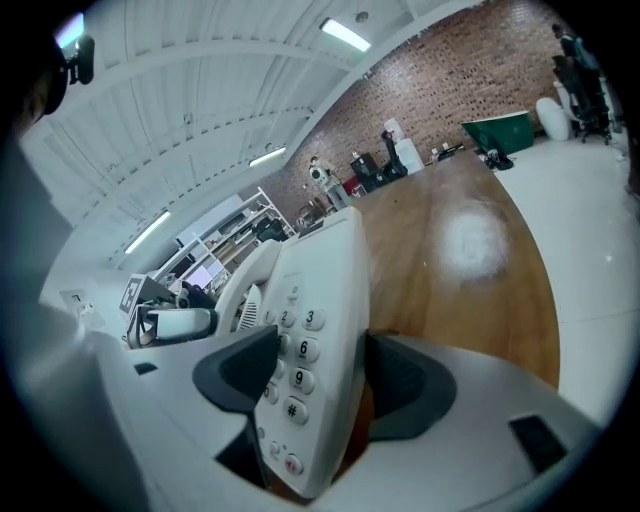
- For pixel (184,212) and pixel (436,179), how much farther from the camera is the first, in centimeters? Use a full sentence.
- The depth of pixel (184,212) minus the depth of pixel (436,179) comes out to 245 cm.
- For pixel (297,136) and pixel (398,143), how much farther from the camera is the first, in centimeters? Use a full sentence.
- The depth of pixel (297,136) minus the depth of pixel (398,143) comes out to 143 cm.
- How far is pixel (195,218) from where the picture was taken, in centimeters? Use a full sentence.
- The distance between the lens and pixel (195,218) is 304 cm.
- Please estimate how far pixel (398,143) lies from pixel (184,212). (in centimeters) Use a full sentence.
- The 3D distance between pixel (398,143) and pixel (184,212) comes to 467 cm.
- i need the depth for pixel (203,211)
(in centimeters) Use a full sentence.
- Pixel (203,211) sits 312 cm from the camera.
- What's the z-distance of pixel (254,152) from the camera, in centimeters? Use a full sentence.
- Pixel (254,152) appears at a camera distance of 327 cm.
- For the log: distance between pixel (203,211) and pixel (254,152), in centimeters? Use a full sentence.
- The straight-line distance between pixel (203,211) and pixel (254,152) is 197 cm.
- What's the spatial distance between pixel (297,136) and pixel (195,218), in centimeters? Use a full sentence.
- The vector from pixel (297,136) to pixel (195,218) has a length of 341 cm.
